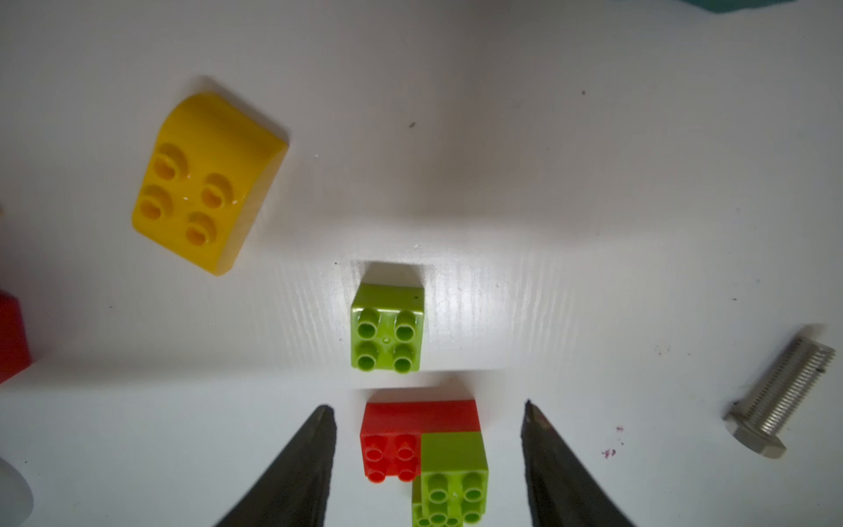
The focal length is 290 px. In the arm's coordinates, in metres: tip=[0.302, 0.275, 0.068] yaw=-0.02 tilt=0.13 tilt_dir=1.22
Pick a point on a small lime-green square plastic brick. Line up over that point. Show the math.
Small lime-green square plastic brick: at (387, 308)
Going straight down, the gripper lands at: (426, 343)
Gap right in the picture ≈ -0.017 m
Gap up in the picture ≈ 0.018 m
Picture right, in the arm's axes = (cos(yaw), sin(yaw)) = (cos(-0.02), sin(-0.02)) = (1.000, -0.020)
Picture up, in the arm's axes = (-sin(yaw), cos(yaw)) = (0.020, 1.000)
Move = gap right * picture right + gap up * picture up = -0.017 * (1.000, -0.020) + 0.018 * (0.020, 1.000) = (-0.017, 0.018) m
New position = tip + move = (0.302, 0.275) + (-0.017, 0.018) = (0.285, 0.293) m
Distance to move = sqrt((-0.017)^2 + 0.018^2) = 0.025 m
Lined up already (within 0.02 m)? 0.025 >= 0.02, so no
